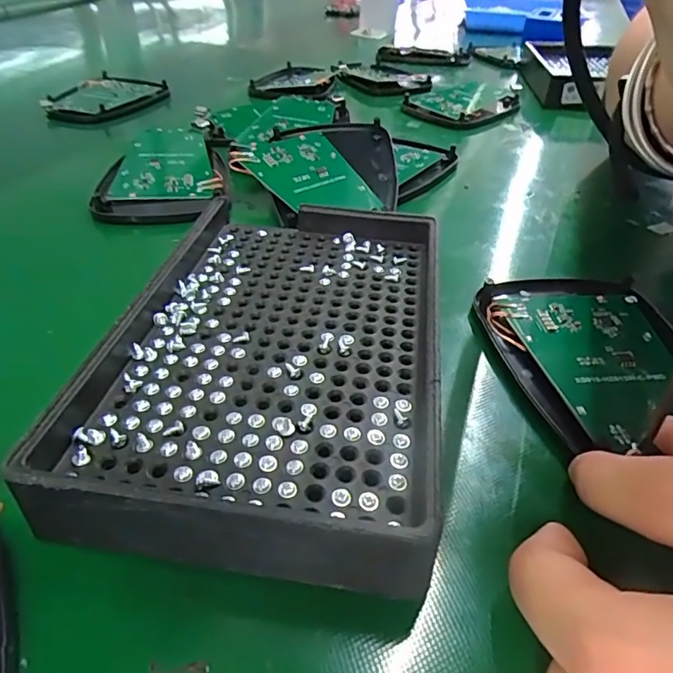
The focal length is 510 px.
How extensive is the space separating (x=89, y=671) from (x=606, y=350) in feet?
0.535

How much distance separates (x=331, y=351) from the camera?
0.150 metres

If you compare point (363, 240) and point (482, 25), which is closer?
point (363, 240)

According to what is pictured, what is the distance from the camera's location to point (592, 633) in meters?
0.077

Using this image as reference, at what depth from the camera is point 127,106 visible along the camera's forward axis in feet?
1.229

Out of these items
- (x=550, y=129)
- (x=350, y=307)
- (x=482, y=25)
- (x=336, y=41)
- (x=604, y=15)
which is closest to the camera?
(x=350, y=307)

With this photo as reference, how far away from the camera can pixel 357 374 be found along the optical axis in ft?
0.470

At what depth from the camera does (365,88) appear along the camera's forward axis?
1.379ft

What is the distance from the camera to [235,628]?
0.103 m

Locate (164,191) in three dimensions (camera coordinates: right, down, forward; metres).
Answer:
(-0.086, -0.072, 0.254)

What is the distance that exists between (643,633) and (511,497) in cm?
6.0

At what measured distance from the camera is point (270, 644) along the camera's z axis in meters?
0.101

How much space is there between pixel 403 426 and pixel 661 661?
0.224 feet

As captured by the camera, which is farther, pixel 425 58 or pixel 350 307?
pixel 425 58

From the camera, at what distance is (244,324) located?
15.9cm

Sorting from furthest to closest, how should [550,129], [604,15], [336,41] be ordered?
[604,15] → [336,41] → [550,129]

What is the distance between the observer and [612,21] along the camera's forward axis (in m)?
1.442

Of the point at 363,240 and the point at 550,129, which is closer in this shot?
the point at 363,240

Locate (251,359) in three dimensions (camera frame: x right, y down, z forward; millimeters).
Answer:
(-24, 7, 147)

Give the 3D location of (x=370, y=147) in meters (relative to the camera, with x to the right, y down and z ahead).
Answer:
(0.018, -0.099, 0.267)

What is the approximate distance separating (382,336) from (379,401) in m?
0.028

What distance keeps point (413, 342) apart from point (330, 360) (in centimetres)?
2.6

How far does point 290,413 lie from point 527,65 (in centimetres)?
51.7
